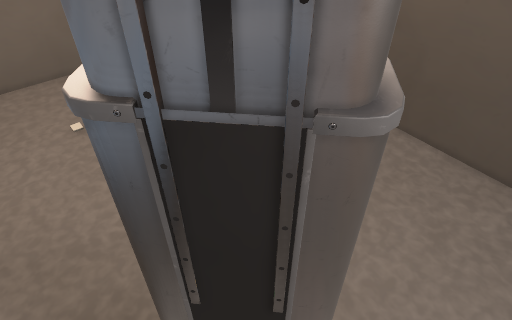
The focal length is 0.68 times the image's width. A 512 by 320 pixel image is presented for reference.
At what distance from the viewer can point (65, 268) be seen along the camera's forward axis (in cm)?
119.5

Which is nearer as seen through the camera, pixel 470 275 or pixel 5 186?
pixel 470 275

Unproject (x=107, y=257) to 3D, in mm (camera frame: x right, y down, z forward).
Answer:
(-517, 340, 1228)

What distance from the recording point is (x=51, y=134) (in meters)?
1.770

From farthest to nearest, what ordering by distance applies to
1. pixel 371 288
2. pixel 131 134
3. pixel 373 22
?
pixel 371 288 > pixel 131 134 > pixel 373 22

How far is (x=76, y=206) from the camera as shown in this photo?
4.615ft

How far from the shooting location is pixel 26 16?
76.80 inches

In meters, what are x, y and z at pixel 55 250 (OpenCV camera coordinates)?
(-0.711, 0.321, 1.250)

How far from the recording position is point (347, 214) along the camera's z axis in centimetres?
28.1

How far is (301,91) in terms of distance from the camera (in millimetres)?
207

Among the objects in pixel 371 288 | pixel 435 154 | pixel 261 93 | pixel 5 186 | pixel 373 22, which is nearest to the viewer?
pixel 373 22

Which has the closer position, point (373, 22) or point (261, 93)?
point (373, 22)

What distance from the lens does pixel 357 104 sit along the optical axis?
0.222 metres

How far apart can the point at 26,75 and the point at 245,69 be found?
7.774 feet

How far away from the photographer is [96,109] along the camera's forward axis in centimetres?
23.3

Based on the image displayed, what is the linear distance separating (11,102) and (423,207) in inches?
86.57

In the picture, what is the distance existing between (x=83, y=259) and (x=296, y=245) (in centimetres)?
114.5

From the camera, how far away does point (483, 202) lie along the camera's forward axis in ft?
4.665

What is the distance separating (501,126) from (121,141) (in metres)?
1.590

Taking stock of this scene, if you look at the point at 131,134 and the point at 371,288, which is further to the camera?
the point at 371,288

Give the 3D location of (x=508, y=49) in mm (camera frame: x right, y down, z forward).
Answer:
(920, -403, 1285)

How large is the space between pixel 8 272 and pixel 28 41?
4.674 feet

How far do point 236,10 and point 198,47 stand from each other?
0.104ft
